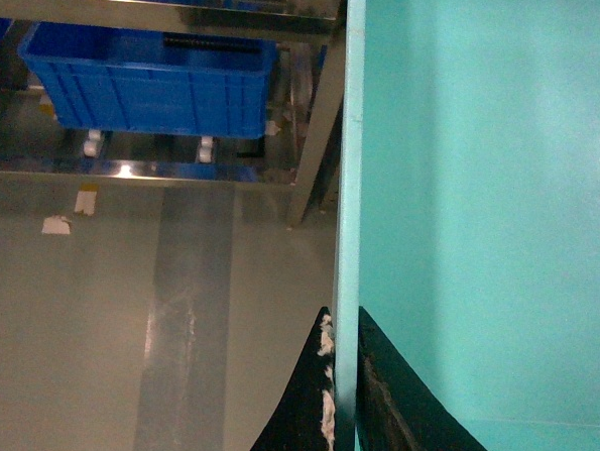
camera distance pixel (566,83) minus pixel (310,404): 4.9in
pixel (421,202) observed depth: 7.1in
depth of pixel (500,193): 7.2in
camera range to the tub at pixel (476,181): 7.2in
pixel (449,373) camera distance: 6.7in
